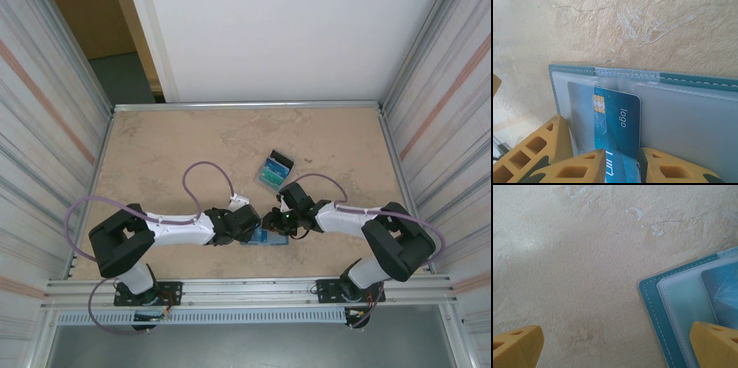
Are my finger tips less than 81 mm off from the card holder at (698,80)? Return JSON.
Answer:
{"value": true}
In gripper coordinates, how is the blue credit card at (616,123) offset from the fingertips (mm)? Return JSON. Use signs: + is right and down and forward.
Answer:
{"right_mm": -5, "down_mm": -14, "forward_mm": 12}
